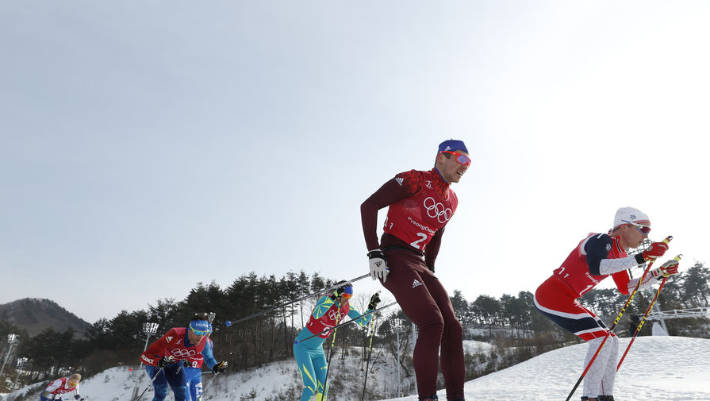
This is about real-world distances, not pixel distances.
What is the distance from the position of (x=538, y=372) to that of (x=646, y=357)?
4190mm

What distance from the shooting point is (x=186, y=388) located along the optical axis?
643 cm

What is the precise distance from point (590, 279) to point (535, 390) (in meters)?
6.30

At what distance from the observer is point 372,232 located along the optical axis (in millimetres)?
3203

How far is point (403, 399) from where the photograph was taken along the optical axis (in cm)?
843

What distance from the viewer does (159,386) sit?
6.45m

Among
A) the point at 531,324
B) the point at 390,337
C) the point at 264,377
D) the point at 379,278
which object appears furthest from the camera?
the point at 531,324

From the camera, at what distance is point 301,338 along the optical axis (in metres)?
6.37

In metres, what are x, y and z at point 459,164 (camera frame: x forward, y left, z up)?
(3.57, -0.97, 0.33)

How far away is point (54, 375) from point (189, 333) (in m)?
69.7

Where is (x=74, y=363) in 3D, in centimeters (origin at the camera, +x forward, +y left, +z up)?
(5456, 3980, -2305)

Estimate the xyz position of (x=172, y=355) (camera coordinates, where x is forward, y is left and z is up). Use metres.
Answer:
(6.68, 3.17, -2.69)

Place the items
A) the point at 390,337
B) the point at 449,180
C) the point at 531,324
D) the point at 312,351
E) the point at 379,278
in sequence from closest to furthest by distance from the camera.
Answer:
the point at 379,278, the point at 449,180, the point at 312,351, the point at 390,337, the point at 531,324

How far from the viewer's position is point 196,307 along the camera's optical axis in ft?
131

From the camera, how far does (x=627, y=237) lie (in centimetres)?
405

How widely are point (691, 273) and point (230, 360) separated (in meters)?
62.3

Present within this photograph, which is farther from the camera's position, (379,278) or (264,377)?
(264,377)

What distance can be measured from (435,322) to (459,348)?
1.26 feet

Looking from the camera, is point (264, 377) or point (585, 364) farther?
point (264, 377)

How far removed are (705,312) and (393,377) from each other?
33613mm

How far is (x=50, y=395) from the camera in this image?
13352 mm

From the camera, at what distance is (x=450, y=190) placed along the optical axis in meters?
3.72

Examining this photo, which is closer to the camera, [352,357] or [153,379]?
[153,379]
